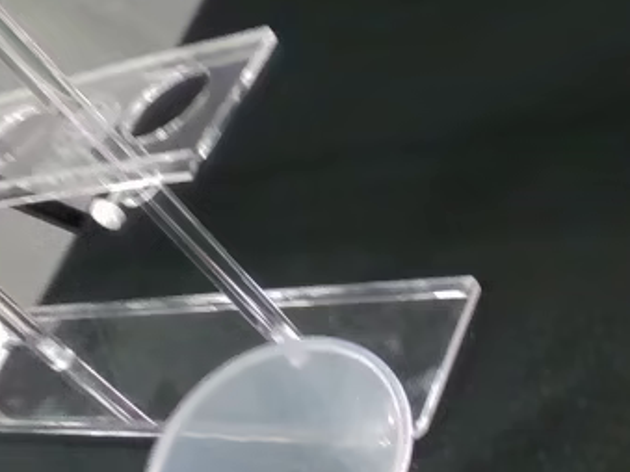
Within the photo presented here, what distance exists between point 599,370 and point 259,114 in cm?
42.2

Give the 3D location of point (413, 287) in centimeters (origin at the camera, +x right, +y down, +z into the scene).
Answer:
(5.4, 2.8, 61.7)

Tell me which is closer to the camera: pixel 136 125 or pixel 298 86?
pixel 136 125

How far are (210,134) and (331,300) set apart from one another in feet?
0.776

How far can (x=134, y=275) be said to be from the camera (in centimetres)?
80.8

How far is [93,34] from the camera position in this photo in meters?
1.492

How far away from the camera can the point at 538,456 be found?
0.500 m

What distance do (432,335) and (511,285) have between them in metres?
0.049

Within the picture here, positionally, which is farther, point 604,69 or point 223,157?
point 223,157

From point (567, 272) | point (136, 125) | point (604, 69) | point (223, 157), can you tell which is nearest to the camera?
point (136, 125)

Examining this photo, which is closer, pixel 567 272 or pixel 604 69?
pixel 567 272

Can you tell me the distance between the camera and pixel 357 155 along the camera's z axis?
749mm

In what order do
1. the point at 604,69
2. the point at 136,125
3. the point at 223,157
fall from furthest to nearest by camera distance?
the point at 223,157 > the point at 604,69 > the point at 136,125

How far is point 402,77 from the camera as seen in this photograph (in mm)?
781

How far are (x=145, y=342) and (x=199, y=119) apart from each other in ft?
1.052

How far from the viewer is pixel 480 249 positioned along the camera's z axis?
0.614 meters

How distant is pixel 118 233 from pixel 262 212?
0.490 feet

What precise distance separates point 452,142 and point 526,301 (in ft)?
0.523

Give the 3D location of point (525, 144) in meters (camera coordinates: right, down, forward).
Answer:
(0.122, -0.054, 0.652)

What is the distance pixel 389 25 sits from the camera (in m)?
0.841

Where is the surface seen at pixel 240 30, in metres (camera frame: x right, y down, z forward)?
(-0.064, -0.179, 0.992)

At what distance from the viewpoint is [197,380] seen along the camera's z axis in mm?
680

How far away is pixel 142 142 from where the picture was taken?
0.461m
